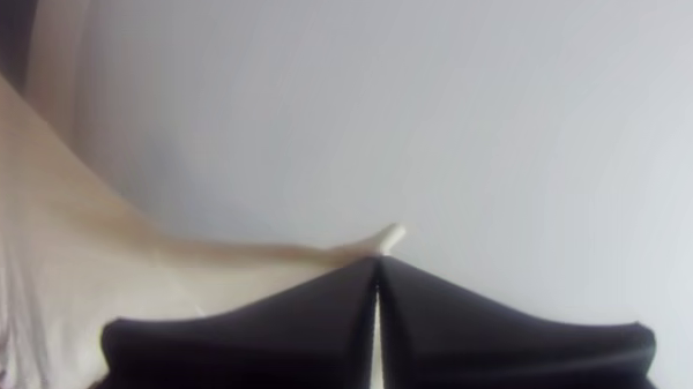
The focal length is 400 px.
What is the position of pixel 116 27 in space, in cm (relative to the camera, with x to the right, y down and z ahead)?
(-62.3, -42.4, 85.4)

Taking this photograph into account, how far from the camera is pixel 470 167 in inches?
23.50

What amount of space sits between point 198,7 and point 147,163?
15.45 inches

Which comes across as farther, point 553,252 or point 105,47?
point 105,47

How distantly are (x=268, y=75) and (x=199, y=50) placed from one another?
0.630ft

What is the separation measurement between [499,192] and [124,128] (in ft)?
2.92

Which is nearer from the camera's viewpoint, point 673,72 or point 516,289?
point 673,72

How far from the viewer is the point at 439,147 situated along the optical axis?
609 millimetres

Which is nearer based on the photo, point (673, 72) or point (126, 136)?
point (673, 72)

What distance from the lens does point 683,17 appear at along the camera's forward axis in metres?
0.40

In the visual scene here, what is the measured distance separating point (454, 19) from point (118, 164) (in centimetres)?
89.5

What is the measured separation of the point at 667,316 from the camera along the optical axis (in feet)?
1.66

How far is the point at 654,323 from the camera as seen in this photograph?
0.52 m

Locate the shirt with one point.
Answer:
(91, 246)

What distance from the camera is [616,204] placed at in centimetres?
51.6

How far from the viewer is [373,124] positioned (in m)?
0.64

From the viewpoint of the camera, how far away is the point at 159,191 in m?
0.89

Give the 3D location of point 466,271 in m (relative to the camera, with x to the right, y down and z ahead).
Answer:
(0.198, 0.132, 0.637)
